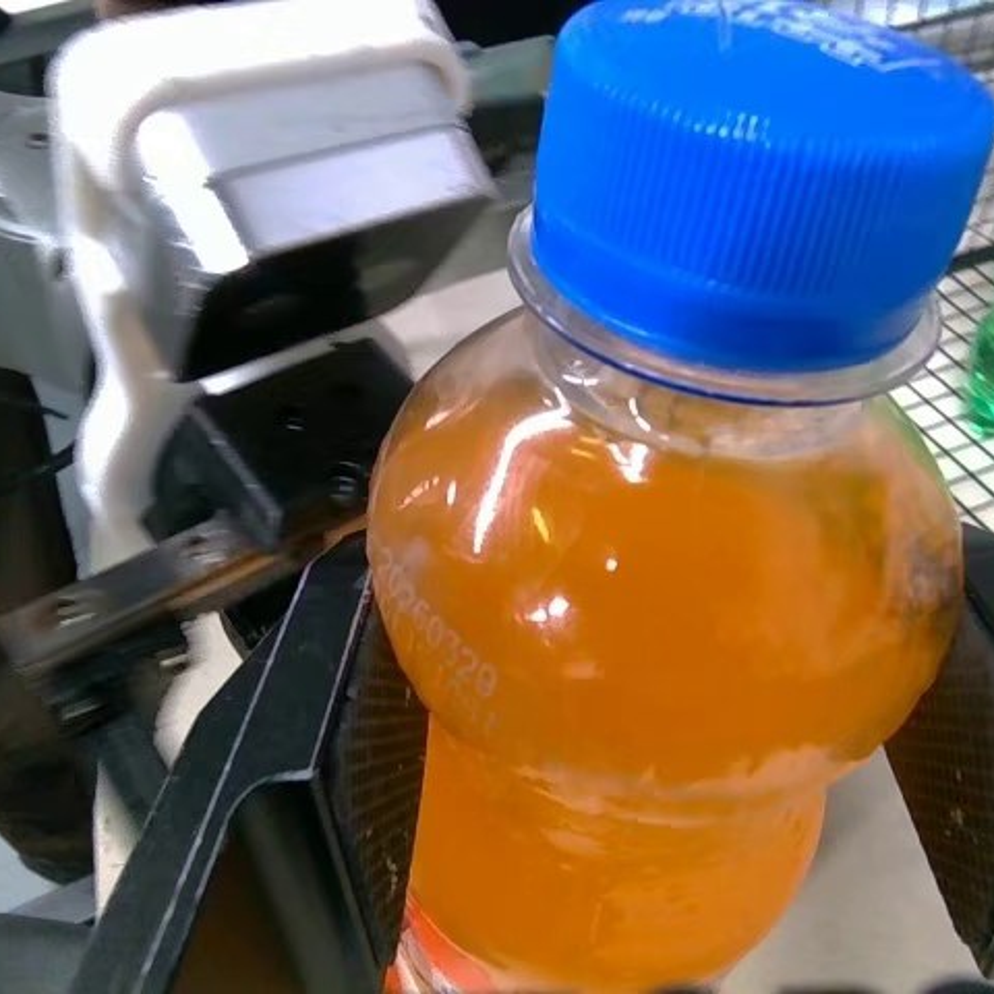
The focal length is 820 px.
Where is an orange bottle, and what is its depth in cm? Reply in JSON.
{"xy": [665, 558], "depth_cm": 6.1}
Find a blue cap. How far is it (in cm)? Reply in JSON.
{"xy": [758, 174], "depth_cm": 4.9}
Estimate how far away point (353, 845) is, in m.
0.064
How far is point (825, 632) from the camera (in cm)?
6.3
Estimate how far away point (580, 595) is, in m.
0.062
